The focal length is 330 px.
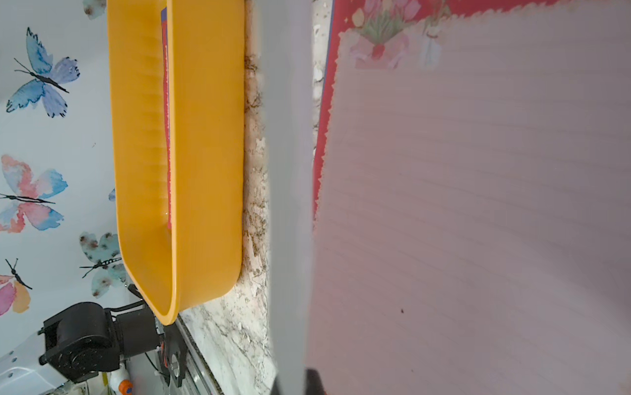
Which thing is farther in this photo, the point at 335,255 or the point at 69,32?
the point at 69,32

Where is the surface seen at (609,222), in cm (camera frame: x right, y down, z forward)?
(9.6, 0.8, 11.7)

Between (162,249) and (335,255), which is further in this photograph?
(162,249)

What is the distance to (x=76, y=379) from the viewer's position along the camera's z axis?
0.423 meters

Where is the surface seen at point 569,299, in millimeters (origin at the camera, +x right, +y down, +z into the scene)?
(90, 34, 126)

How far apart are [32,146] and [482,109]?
0.751m

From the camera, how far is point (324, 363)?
0.739 ft

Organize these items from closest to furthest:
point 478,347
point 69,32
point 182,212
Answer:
point 478,347, point 182,212, point 69,32

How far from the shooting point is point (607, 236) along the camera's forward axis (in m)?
0.118

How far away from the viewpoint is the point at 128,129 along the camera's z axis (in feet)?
1.357

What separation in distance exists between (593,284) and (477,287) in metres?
0.039

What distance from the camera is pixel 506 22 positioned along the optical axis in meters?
0.137

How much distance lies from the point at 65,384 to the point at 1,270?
34.8cm

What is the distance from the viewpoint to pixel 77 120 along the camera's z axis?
618 millimetres

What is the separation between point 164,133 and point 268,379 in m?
0.322

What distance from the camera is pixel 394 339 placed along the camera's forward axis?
0.183m

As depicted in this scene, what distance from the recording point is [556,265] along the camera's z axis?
0.421 ft

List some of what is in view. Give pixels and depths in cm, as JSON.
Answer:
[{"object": "red-bordered sheet", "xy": [529, 217], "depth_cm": 13.4}]
